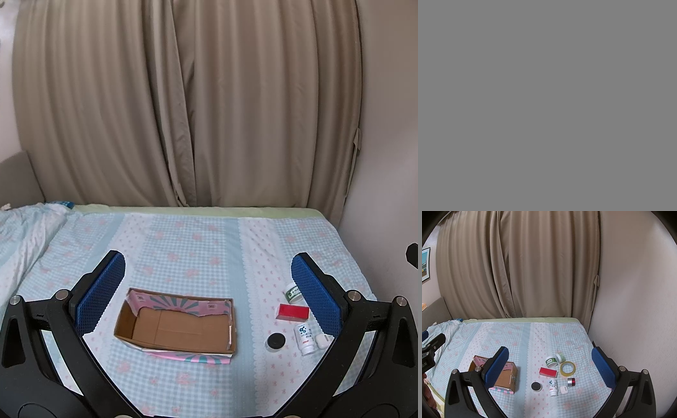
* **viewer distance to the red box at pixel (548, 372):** 0.525 meters
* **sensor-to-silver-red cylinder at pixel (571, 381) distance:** 0.454 meters
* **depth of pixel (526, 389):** 0.450 meters
